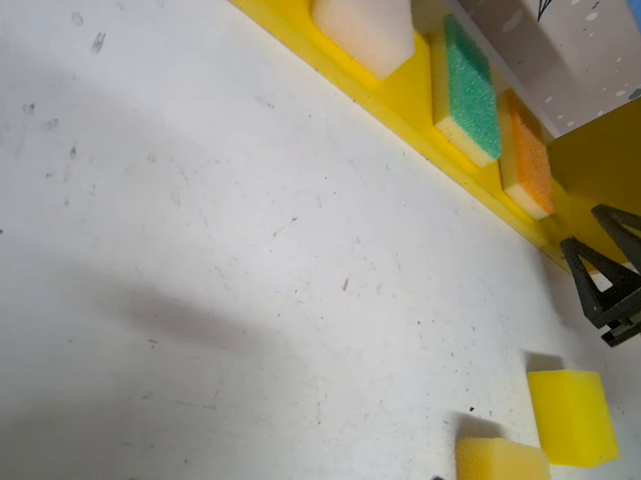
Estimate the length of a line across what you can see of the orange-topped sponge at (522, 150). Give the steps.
Actual span ≈ 12.3 cm
Edge pixels: (513, 93), (533, 217)
Span in pixels = √((533 - 513)² + (217 - 93)²) = 126 px
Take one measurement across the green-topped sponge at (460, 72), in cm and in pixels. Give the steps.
Actual span ≈ 12.3 cm
Edge pixels: (453, 17), (471, 160)
Span in pixels = √((471 - 453)² + (160 - 17)²) = 144 px
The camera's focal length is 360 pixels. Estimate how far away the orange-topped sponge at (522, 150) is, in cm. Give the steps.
Depth = focal length × actual span / span in pixels = 360 × 12.3 / 126 = 35.1 cm
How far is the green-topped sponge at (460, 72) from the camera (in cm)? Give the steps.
Depth = focal length × actual span / span in pixels = 360 × 12.3 / 144 = 30.8 cm
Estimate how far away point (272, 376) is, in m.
0.163
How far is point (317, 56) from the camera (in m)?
0.229
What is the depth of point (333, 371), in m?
0.185
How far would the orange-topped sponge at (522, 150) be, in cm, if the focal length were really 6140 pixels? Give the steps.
Depth = focal length × actual span / span in pixels = 6140 × 12.3 / 126 = 599.4 cm
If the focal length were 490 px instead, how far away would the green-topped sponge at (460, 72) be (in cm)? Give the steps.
Depth = focal length × actual span / span in pixels = 490 × 12.3 / 144 = 41.9 cm
